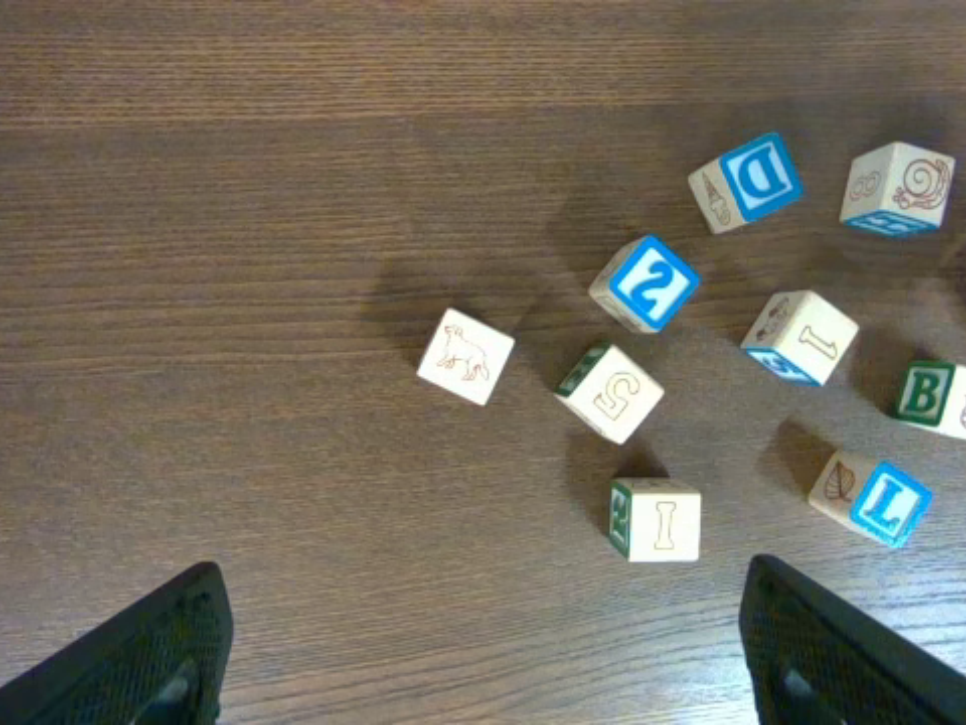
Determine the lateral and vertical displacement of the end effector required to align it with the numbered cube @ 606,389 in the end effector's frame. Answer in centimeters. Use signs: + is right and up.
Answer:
(4.8, -5.6)
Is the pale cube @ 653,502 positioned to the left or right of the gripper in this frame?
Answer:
right
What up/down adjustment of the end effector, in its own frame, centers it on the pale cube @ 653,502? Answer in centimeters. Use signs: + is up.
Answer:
-10.1
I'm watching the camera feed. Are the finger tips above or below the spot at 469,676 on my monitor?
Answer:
above
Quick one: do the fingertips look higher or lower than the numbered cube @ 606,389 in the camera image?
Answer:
lower
